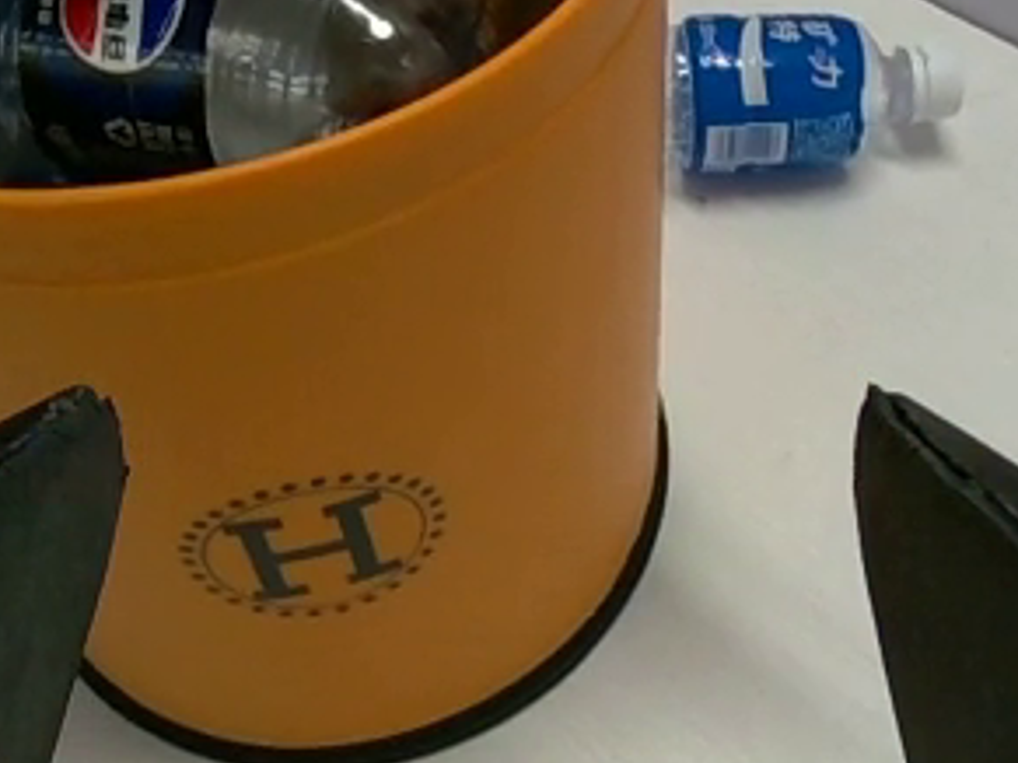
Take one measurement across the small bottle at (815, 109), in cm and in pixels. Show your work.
Physical span ≈ 6.0 cm
Edge pixels: (815, 15), (815, 166)
Span in pixels = 166 - 15 = 151 px
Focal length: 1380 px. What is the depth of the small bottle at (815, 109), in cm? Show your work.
Depth = focal length * physical span / span in pixels = 1380 * 6.0 / 151 = 54.8 cm
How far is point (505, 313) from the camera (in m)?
0.291
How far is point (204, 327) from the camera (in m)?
0.252
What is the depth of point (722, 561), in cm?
47.0
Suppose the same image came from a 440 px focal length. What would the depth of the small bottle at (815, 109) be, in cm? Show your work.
Depth = focal length * physical span / span in pixels = 440 * 6.0 / 151 = 17.5 cm
